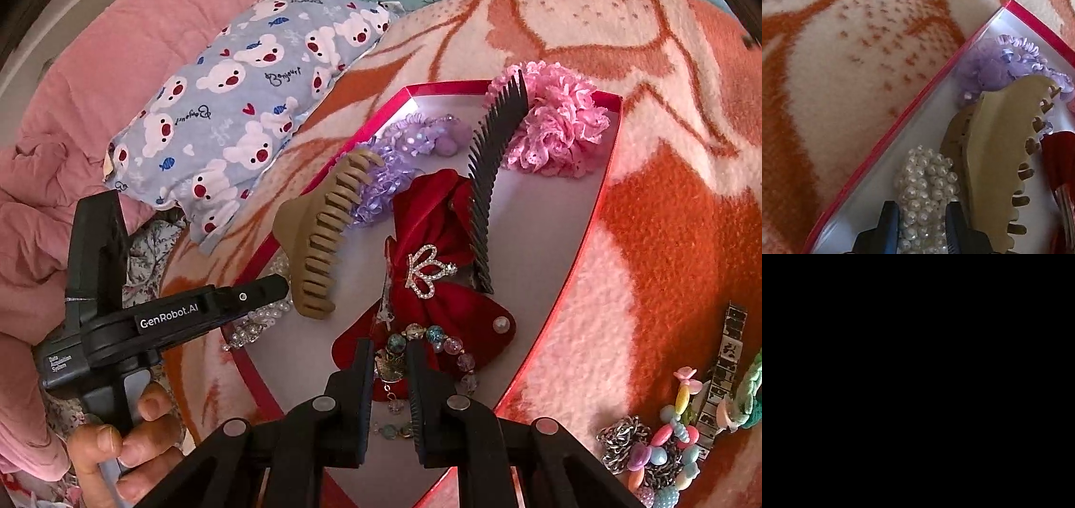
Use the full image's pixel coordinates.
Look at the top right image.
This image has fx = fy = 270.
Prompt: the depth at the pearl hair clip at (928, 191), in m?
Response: 0.128 m

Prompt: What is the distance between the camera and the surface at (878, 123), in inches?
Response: 5.9 in

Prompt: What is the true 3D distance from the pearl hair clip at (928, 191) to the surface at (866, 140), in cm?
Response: 4.4 cm

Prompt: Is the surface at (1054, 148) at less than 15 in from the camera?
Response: Yep

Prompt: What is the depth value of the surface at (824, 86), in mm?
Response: 148 mm

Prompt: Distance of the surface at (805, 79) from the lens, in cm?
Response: 14.6 cm

